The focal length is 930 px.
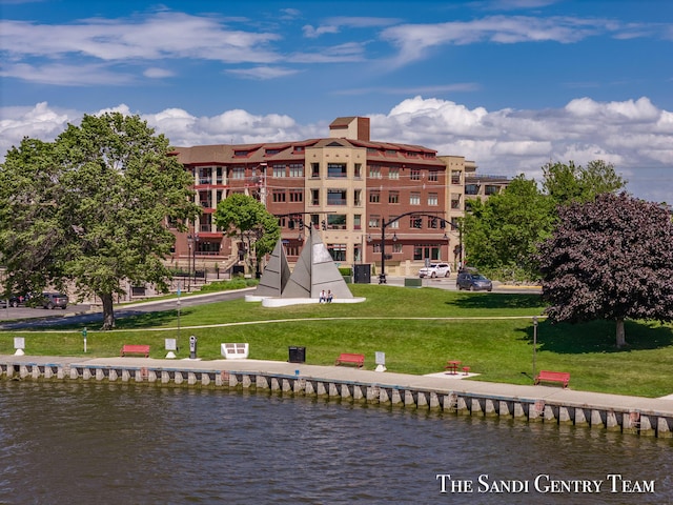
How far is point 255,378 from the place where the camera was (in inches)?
2057

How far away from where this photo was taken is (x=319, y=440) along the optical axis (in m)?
41.4

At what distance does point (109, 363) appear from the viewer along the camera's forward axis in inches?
2186

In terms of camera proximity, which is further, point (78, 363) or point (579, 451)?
point (78, 363)

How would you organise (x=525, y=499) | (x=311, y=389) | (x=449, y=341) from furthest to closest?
1. (x=449, y=341)
2. (x=311, y=389)
3. (x=525, y=499)

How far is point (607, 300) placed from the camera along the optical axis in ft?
177

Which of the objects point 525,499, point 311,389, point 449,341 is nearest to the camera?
point 525,499

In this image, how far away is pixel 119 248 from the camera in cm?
6444

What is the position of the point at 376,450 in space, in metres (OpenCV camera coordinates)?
(1.73, 8.47, 39.69)

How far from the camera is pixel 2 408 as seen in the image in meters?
48.4

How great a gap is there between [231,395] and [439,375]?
1143 centimetres

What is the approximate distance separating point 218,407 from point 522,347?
788 inches

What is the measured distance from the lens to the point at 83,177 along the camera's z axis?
66125mm

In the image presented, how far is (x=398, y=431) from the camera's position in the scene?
42781 mm

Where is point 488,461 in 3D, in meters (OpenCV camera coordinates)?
(6.25, 8.59, 38.19)

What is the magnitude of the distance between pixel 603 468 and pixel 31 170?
46909 mm

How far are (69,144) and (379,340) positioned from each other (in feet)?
92.0

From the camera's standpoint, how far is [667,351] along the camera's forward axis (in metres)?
53.4

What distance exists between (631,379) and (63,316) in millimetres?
49704

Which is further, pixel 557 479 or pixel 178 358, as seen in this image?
pixel 178 358

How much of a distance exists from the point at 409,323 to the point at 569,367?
1506 cm

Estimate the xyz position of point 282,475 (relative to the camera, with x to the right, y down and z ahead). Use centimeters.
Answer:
(-213, 873, 3644)
